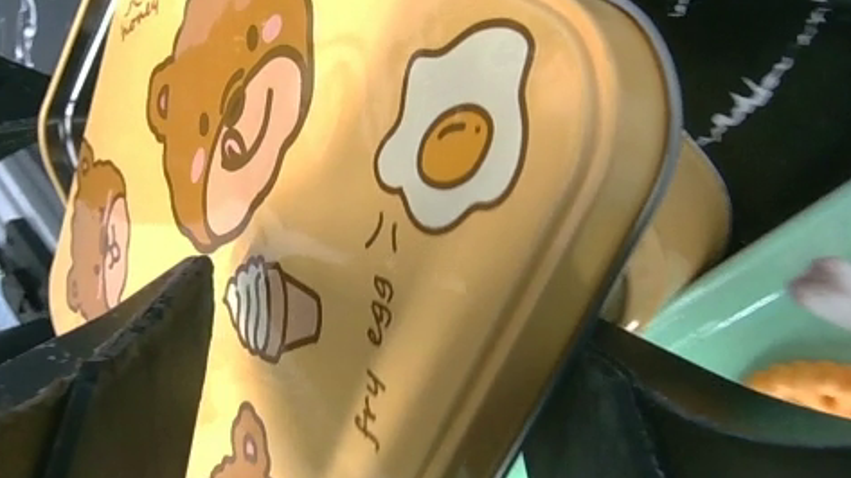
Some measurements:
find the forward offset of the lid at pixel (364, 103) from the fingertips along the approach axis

0.8 centimetres

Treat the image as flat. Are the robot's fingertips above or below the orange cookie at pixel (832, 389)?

above

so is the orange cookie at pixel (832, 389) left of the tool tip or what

nope

